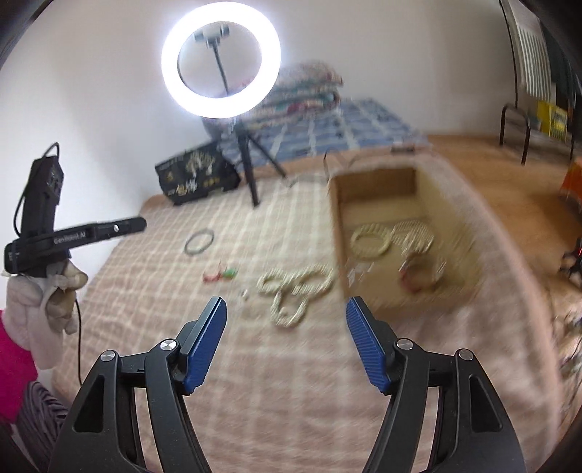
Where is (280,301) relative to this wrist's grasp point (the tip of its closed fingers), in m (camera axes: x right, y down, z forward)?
(-0.010, 0.043, 0.164)

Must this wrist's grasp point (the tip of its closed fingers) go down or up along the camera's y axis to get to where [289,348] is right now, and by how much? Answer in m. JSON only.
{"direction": "down", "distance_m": 0.088}

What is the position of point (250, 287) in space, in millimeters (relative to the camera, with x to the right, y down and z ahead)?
(-54, 68, 324)

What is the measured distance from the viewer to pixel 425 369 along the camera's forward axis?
0.057 m

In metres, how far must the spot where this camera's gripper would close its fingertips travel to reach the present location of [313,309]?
0.153

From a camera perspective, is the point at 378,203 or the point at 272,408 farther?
the point at 378,203

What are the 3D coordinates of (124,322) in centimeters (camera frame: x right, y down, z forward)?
(-31.4, 15.7, 32.8)

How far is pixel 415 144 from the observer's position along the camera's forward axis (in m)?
0.565

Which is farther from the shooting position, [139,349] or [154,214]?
[154,214]

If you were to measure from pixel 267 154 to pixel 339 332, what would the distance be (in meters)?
0.430

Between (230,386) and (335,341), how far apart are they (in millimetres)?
135

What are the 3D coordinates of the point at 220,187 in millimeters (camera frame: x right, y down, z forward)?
(-180, -148, 575)

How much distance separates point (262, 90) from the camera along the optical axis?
362 mm

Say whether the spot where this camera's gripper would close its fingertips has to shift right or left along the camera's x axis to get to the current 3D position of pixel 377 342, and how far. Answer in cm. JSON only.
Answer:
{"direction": "right", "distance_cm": 3.4}

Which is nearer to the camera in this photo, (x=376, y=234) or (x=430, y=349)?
(x=430, y=349)

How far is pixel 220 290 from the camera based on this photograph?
1.098 ft

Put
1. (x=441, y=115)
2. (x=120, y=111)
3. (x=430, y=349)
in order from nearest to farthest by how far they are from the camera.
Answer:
(x=430, y=349) < (x=120, y=111) < (x=441, y=115)

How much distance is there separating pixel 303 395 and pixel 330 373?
0.037 meters

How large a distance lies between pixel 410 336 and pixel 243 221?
37.3 cm

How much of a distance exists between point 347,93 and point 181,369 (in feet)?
5.670

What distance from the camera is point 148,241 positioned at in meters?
0.518

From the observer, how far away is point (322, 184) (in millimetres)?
484

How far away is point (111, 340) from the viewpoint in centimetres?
30.1

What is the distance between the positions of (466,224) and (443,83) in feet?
5.590

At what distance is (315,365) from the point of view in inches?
8.55

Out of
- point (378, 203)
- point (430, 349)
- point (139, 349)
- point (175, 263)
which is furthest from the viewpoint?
point (175, 263)

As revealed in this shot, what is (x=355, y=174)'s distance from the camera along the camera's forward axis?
1.209ft
